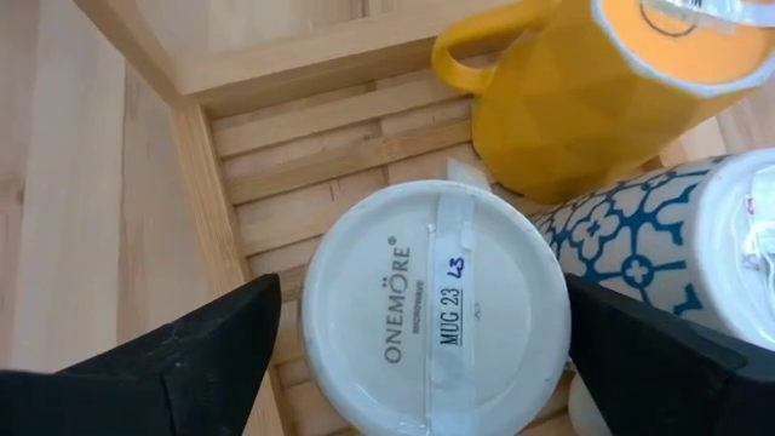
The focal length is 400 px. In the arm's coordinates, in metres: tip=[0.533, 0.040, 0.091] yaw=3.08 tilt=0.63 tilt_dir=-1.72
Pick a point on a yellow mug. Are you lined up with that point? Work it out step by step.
Yellow mug: at (581, 85)
Spot straight below the gripper: (423, 288)
Gap right in the picture ≈ 0.060 m
Gap up in the picture ≈ 0.073 m
Picture right, in the arm's axes = (cos(yaw), sin(yaw)) = (cos(3.08), sin(3.08)) = (-0.998, 0.062)
Picture up, in the arm's axes = (-sin(yaw), cos(yaw)) = (-0.062, -0.998)
Move = gap right × picture right + gap up × picture up = 0.060 × (-0.998, 0.062) + 0.073 × (-0.062, -0.998) = (-0.064, -0.069) m
New position = tip + move = (0.533, 0.040) + (-0.064, -0.069) = (0.469, -0.029) m
Distance to move = √((-0.064)² + (-0.069)²) = 0.094 m
Lined up (within 0.02 m)? 0.094 ≥ 0.02, so no
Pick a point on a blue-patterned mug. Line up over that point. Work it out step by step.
Blue-patterned mug: at (654, 230)
Spot straight below the gripper: (423, 288)
Gap right in the picture ≈ 0.067 m
Gap up in the picture ≈ 0.016 m
Picture right, in the arm's axes = (cos(yaw), sin(yaw)) = (cos(3.08), sin(3.08)) = (-0.998, 0.062)
Picture up, in the arm's axes = (-sin(yaw), cos(yaw)) = (-0.062, -0.998)
Move = gap right × picture right + gap up × picture up = 0.067 × (-0.998, 0.062) + 0.016 × (-0.062, -0.998) = (-0.068, -0.012) m
New position = tip + move = (0.533, 0.040) + (-0.068, -0.012) = (0.465, 0.028) m
Distance to move = √((-0.068)² + (-0.012)²) = 0.069 m
Already lined up (within 0.02 m)? 0.069 ≥ 0.02, so no
